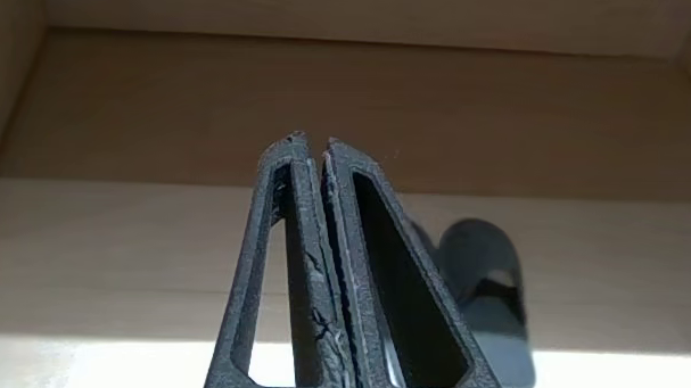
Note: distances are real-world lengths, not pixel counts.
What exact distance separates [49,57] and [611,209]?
3.066 ft

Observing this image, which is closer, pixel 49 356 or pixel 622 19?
pixel 49 356

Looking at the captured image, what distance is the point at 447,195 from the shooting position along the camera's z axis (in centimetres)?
109.3

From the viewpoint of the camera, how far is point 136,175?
3.396ft

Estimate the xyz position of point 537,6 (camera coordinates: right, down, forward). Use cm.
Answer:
(33.4, -33.2, 133.5)

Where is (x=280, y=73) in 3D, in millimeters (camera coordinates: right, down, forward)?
(-116, -208, 1256)

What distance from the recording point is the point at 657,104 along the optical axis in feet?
4.364

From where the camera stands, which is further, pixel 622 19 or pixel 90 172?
pixel 622 19

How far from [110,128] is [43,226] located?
0.717 feet

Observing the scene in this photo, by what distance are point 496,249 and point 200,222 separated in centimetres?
39.1

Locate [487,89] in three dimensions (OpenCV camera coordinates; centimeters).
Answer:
(24.0, -18.2, 130.0)

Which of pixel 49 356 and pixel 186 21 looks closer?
pixel 49 356

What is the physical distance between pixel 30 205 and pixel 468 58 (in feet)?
2.638

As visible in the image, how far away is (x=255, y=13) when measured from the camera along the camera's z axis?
1.289 m

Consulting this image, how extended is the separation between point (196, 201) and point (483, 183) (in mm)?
428

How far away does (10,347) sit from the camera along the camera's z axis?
810 mm

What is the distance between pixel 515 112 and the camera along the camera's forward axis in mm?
1261

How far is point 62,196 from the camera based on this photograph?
38.83 inches

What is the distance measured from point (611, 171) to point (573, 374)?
402mm

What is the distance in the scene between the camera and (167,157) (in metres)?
1.071

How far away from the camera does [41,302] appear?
2.827ft
